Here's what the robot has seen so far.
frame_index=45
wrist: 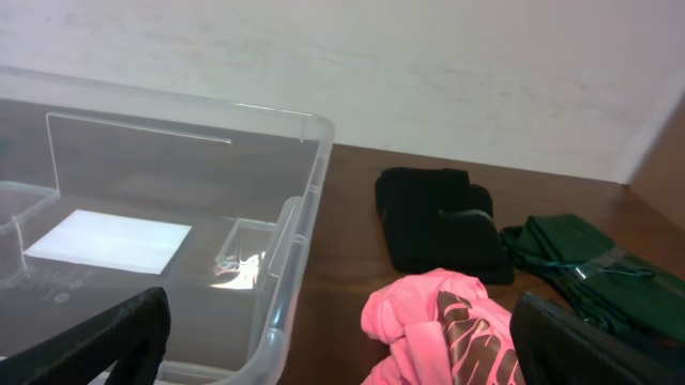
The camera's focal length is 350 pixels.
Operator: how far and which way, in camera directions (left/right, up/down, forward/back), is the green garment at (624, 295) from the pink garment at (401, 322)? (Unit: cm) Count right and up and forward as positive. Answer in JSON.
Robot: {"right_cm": 21.4, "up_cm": 0.2, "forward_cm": 5.8}
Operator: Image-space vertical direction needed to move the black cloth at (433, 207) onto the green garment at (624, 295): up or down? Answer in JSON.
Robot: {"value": "down"}
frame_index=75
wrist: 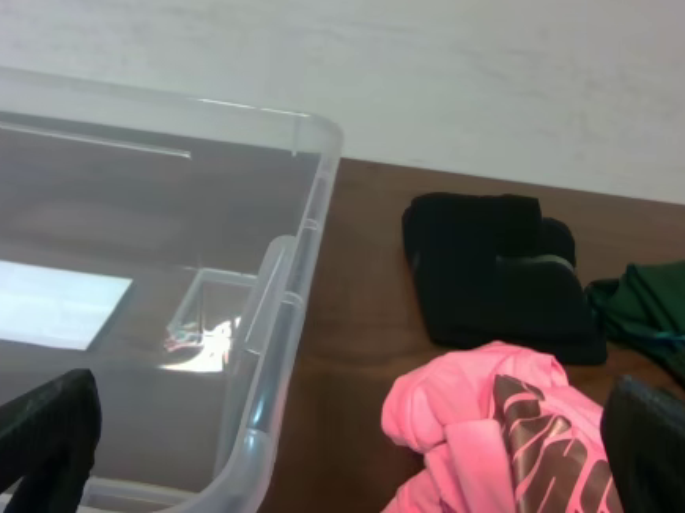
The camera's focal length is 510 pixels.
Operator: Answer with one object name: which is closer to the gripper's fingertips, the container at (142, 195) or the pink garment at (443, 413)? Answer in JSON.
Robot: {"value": "pink garment"}
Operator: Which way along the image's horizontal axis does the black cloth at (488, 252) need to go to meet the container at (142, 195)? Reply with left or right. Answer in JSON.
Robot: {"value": "left"}
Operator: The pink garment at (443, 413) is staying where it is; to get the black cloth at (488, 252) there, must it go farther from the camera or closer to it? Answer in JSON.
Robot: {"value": "closer"}
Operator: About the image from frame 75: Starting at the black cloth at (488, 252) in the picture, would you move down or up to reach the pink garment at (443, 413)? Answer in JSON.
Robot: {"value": "down"}
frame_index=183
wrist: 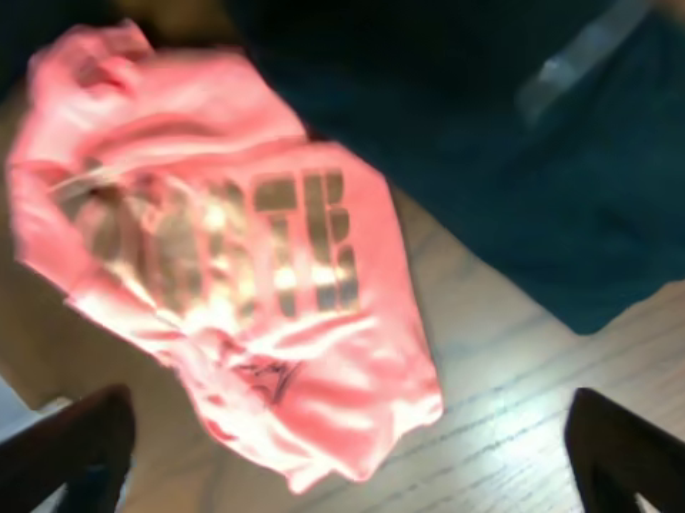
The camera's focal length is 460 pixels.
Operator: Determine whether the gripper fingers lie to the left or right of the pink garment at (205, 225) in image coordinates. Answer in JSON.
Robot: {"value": "right"}
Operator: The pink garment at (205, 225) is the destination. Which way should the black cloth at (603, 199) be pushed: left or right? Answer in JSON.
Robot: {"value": "left"}
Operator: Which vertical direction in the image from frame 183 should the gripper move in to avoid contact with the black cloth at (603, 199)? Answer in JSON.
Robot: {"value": "down"}
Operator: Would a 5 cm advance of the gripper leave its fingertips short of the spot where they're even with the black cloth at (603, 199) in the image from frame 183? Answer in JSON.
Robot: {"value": true}
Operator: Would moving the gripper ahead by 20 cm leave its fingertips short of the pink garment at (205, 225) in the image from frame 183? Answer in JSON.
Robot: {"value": false}
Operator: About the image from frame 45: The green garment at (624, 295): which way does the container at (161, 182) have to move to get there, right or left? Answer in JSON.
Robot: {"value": "right"}
